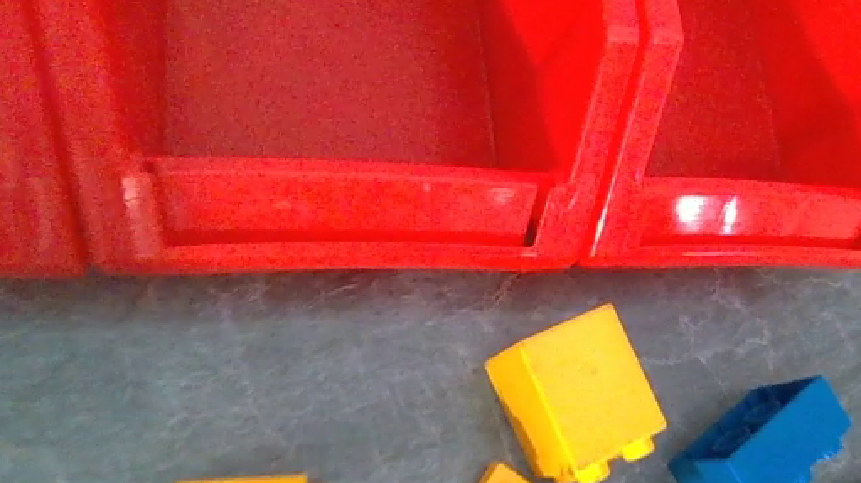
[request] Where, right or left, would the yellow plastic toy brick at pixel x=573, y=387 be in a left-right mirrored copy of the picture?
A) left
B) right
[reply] A) left
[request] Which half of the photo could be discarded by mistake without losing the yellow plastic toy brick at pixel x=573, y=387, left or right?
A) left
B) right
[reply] A) left
